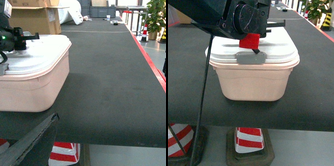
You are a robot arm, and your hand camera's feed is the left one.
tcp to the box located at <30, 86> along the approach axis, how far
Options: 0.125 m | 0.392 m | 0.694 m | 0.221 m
0.221 m

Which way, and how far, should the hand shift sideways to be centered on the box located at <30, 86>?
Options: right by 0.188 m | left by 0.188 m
left by 0.188 m

